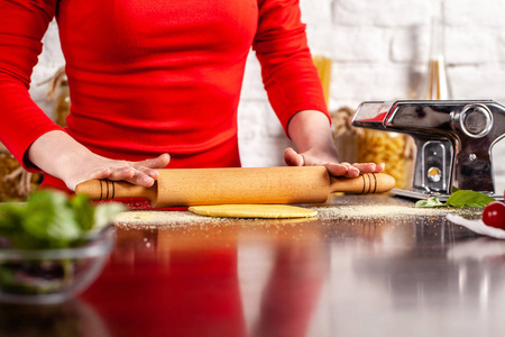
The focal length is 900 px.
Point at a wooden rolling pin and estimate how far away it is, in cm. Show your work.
Location: (240, 187)
Opposite edges: (76, 189), (393, 182)
Size in the image = √((393 - 76)² + (189 - 182)²) = 317 px
Real size ≈ 43.2 cm
Depth = focal length × real size / size in the image = 900 × 43.2 / 317 = 122.6 cm
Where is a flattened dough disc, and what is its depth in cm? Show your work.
Location: (253, 211)
Opposite edges: (187, 209), (317, 212)
Size in the image = √((317 - 187)² + (212 - 209)²) = 130 px
Real size ≈ 16.4 cm
Depth = focal length × real size / size in the image = 900 × 16.4 / 130 = 113.5 cm
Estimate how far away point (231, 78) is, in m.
1.481
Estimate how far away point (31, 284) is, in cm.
74.0
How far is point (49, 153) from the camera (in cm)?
122.7
